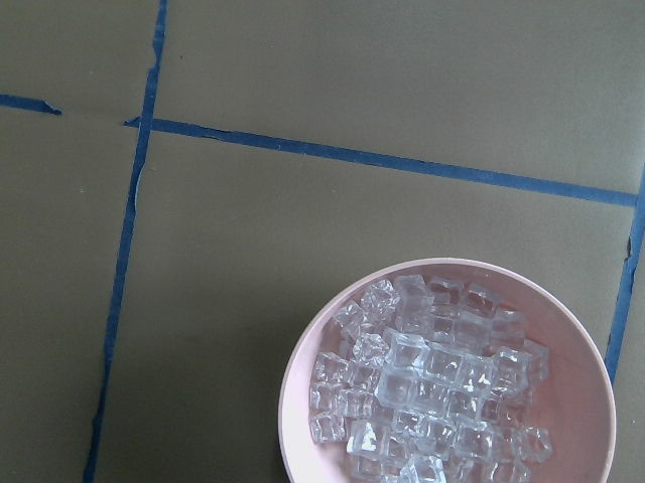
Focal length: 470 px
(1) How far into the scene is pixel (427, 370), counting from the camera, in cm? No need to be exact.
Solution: 32 centimetres
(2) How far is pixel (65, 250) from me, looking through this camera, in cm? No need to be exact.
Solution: 40 centimetres
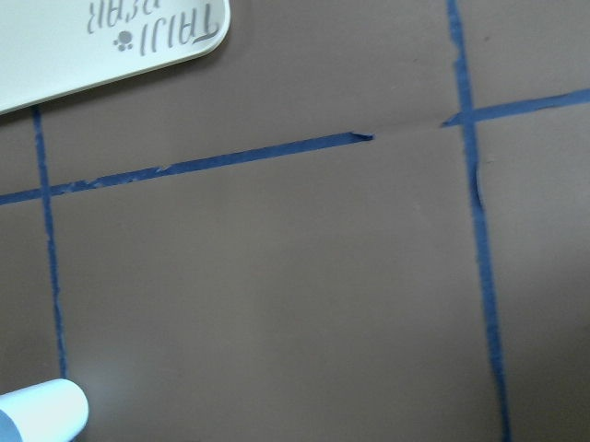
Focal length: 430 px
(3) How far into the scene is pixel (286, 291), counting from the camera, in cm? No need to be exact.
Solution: 37 centimetres
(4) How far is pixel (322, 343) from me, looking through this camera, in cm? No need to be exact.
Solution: 36 centimetres
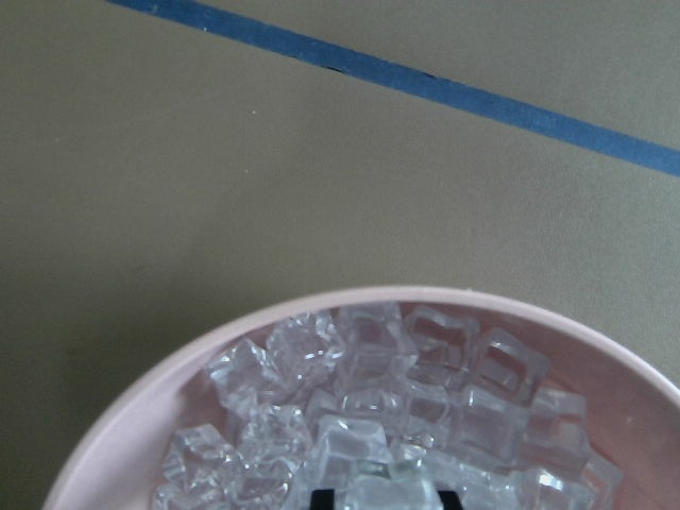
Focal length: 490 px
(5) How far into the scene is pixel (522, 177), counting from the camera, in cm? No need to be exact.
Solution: 21 centimetres
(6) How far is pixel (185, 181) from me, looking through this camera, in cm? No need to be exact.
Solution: 21 centimetres
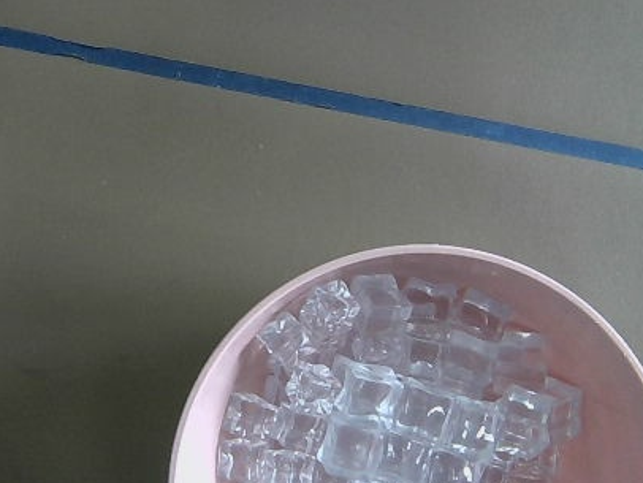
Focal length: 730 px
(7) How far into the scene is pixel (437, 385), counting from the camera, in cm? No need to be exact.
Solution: 34 centimetres
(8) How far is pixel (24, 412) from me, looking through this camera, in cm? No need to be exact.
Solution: 38 centimetres
